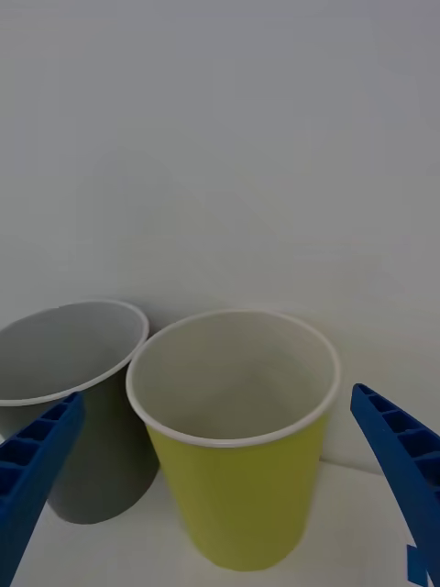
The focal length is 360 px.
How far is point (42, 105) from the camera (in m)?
0.439
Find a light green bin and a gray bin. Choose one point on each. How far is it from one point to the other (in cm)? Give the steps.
Light green bin: pixel (244, 500), depth ≈ 31.4 cm
Gray bin: pixel (96, 462), depth ≈ 39.8 cm
Offset across the image ≈ 15.8 cm
Depth offset = 39.8 - 31.4 = 8.4 cm
Distance = sqrt(offset across the image^2 + depth offset^2) = sqrt(15.8^2 + 8.4^2) = 17.9 cm
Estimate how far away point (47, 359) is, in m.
0.509
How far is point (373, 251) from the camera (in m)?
0.362
